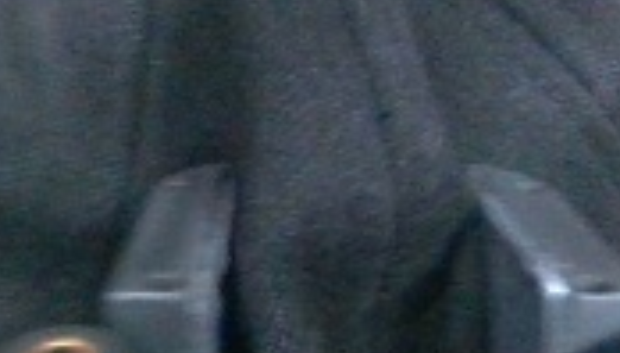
Input: Give me the depth of the spot at (51,51). I need it in centimetres. Leave out the unit.
Output: 12.1
Input: Who's closer to the camera, the spot at (58,344) or the spot at (265,183)?
Output: spot at (58,344)
Input: distance from camera to the spot at (204,55) (centimetres)? Leave out the unit.
Output: 11.5
Input: Does the gap between the lens and the spot at (269,237) exceed 7 centimeters? Write 1 for yes and 0 for no.
Output: 1
Input: The spot at (500,19) — depth (centimetres)? Leave out the unit.
Output: 13.5
